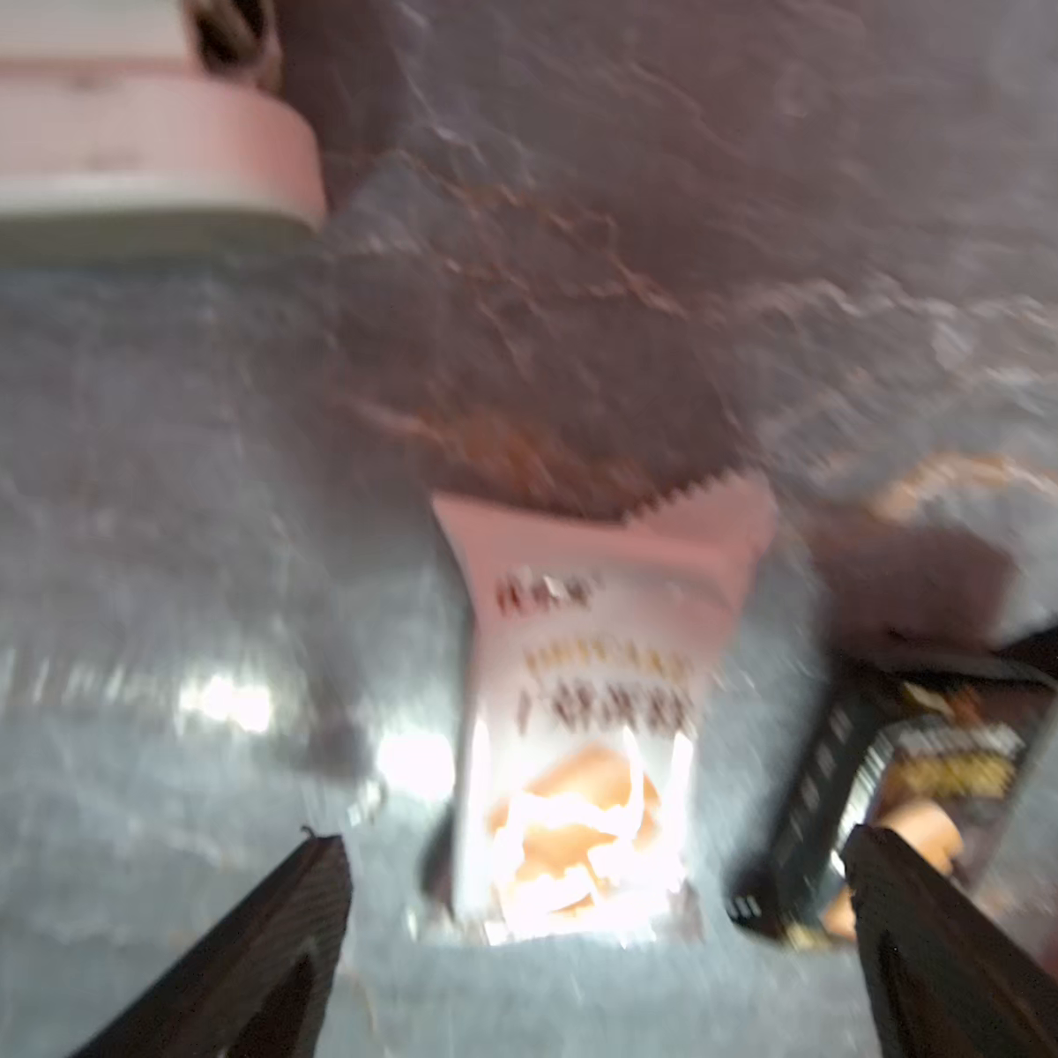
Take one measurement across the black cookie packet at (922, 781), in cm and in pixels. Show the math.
Actual size: about 4.2 cm
Opposite edges: (812, 735), (1005, 817)
Size in the image = sqrt((1005 - 812)^2 + (817 - 735)^2) = 210 px
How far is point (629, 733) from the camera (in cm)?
9.6
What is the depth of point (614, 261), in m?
0.09
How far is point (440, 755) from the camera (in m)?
0.11
